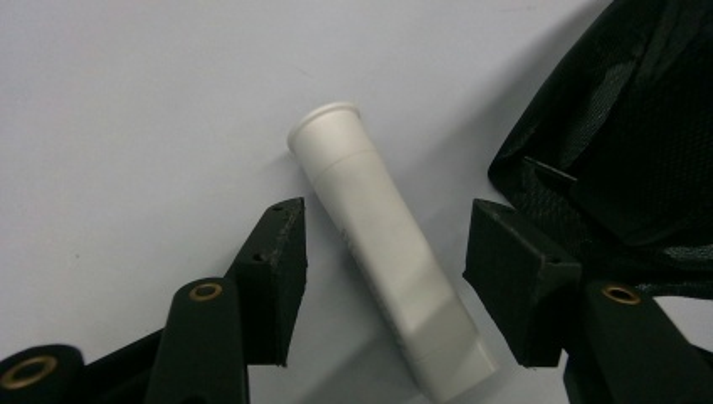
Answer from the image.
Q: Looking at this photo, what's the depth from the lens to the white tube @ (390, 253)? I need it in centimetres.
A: 10.2 centimetres.
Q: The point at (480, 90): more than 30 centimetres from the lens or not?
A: No.
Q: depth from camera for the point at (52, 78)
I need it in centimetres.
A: 14.9 centimetres.
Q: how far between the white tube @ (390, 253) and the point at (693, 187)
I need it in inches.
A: 2.6 inches.
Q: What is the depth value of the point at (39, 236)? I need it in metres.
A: 0.125 metres.
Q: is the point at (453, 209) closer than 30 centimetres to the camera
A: Yes.
